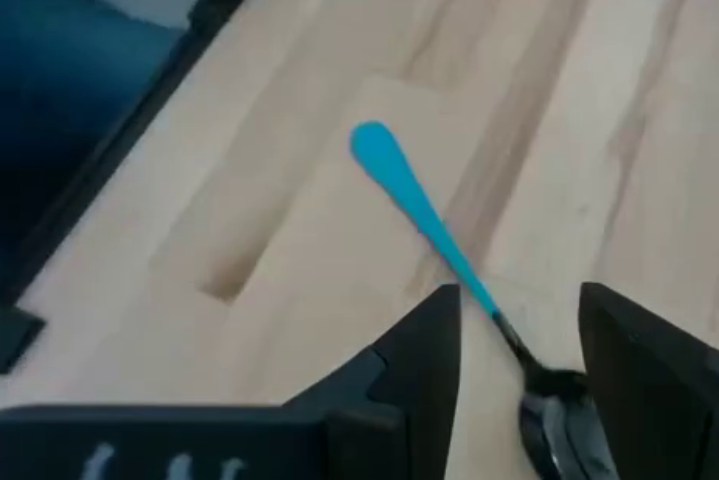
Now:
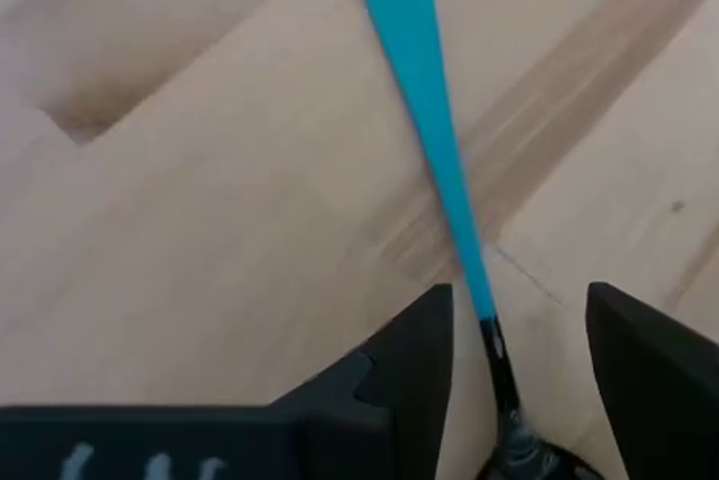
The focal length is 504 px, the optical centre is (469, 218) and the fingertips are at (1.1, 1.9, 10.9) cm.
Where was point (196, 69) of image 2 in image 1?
[282, 234]
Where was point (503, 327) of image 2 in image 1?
[507, 317]
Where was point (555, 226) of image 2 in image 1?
[517, 247]
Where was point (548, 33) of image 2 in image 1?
[471, 138]
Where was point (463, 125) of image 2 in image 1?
[442, 211]
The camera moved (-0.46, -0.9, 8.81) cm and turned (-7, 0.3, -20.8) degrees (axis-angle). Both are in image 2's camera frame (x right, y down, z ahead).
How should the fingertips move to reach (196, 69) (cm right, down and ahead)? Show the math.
Same point in image 1: (282, 234)
Lens distortion: small
Without the rotation = (282, 234) rotated by (7, -0.3, 20.8) degrees = (295, 105)
Shift in x = 295 - 196 = 99 px
Pixels from centre = 295 - 469 = -174 px
Depth = (focal length * move right - pixels from centre * move ahead) / shift = (504 * (-0.46) - (-174) * 8.81) / 99 = (-231.84 - (-1532.94)) / 99 = 1301.1 / 99 = 13.1 cm
Right of the camera = (x - centre x) * depth / focal length = (196 - 469) * 13.1 / 504 = -7.1 cm
Down from the camera = (y - centre y) * depth / focal length = (69 - 218) * 13.1 / 504 = -3.9 cm
Offset = (right, down, depth) - fingertips = (-7.1, -3.9, 13.1) - (1.1, 1.9, 10.9) = (-8.2, -5.8, 2.2) cm
If I closed now, would that point be between the fingertips? no
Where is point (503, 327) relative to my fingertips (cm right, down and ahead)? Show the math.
Same point in image 1: (507, 317)
Lens distortion: small
Without the rotation = (507, 317) rotated by (7, -0.3, 20.8) degrees = (478, 262)
Shift in y = 262 - 327 = -65 px
Pixels from centre = 262 - 218 = 44 px
Depth = (focal length * move down - pixels from centre * move ahead) / shift = (504 * (-0.9) - 44 * 8.81) / (-65) = (-453.6 - 387.64) / (-65) = -841.24 / (-65) = 12.9 cm
Right of the camera = (x - centre x) * depth / focal length = (503 - 469) * 12.9 / 504 = 0.9 cm
Down from the camera = (y - centre y) * depth / focal length = (327 - 218) * 12.9 / 504 = 2.8 cm
Offset = (right, down, depth) - fingertips = (0.9, 2.8, 12.9) - (1.1, 1.9, 10.9) = (-0.2, 0.9, 2.0) cm
If I closed now, would that point be between the fingertips? no
